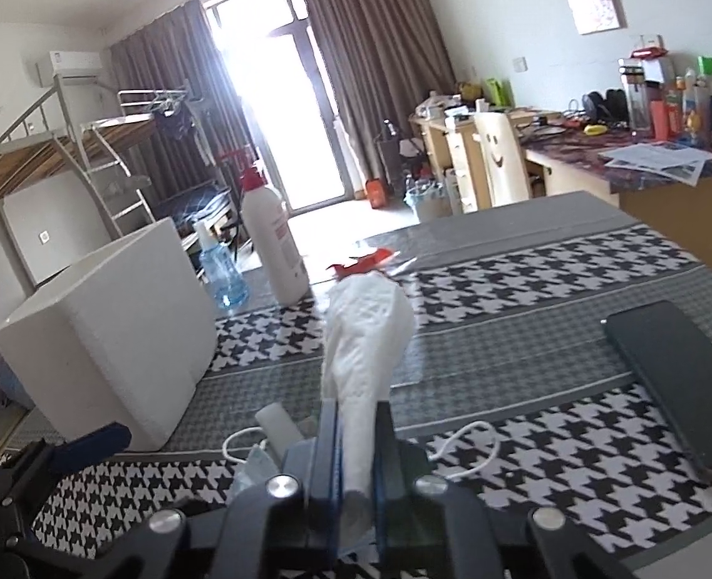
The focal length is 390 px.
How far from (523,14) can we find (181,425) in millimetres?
2233

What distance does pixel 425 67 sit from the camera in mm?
3249

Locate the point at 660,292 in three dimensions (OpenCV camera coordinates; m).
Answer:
(0.284, -0.002, 0.275)

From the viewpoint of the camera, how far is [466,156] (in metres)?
1.74

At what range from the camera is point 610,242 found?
0.38 meters

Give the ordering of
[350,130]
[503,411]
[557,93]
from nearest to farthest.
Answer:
[503,411] < [557,93] < [350,130]

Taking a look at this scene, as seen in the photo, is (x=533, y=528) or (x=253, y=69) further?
(x=253, y=69)

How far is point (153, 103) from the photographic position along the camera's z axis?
2460 mm

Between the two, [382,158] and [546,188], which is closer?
[546,188]

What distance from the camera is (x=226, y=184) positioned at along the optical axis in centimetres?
364.3

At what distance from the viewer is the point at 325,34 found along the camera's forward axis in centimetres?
312.5

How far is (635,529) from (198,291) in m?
0.43

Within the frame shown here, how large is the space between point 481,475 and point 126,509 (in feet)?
0.89

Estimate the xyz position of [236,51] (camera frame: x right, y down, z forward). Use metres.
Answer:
(-1.231, -2.502, 3.304)

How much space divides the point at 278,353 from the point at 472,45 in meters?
3.00

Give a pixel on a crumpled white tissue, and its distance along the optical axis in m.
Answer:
(367,338), 0.130 m

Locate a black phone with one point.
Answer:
[692,388]

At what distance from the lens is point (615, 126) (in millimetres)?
929

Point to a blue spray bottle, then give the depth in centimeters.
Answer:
[223, 269], 50.3 centimeters

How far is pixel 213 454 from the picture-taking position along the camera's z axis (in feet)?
0.89
